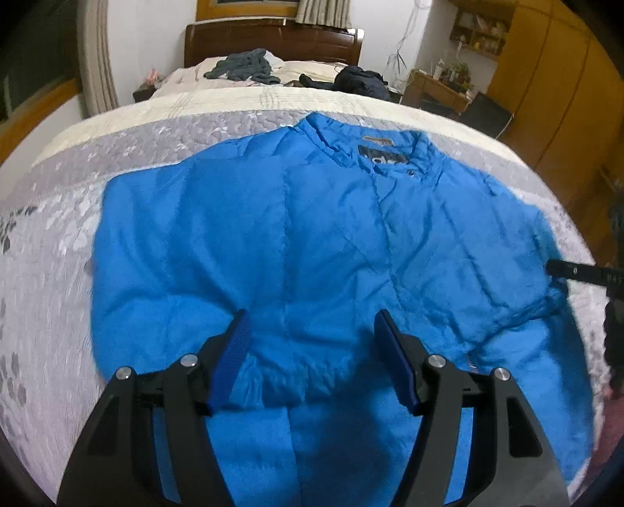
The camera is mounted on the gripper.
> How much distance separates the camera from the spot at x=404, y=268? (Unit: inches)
6.1
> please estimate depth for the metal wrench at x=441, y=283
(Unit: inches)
not visible
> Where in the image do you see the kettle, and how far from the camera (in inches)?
kettle not found
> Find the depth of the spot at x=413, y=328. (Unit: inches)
5.3
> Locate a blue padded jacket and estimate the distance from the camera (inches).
x=312, y=234, 5.7 inches
